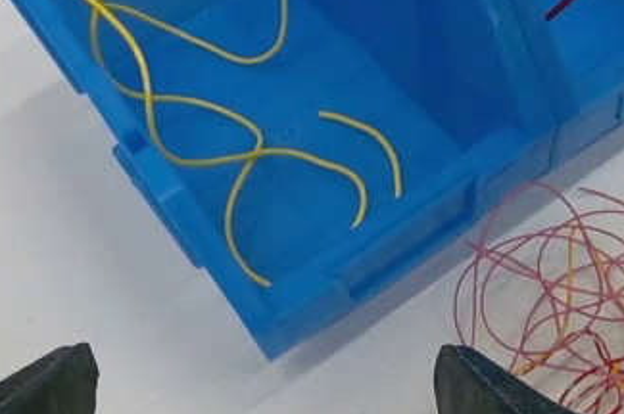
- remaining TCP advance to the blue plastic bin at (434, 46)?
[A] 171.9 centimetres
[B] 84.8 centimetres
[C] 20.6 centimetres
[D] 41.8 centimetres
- [C]
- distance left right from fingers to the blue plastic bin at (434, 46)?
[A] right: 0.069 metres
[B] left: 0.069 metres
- [A]
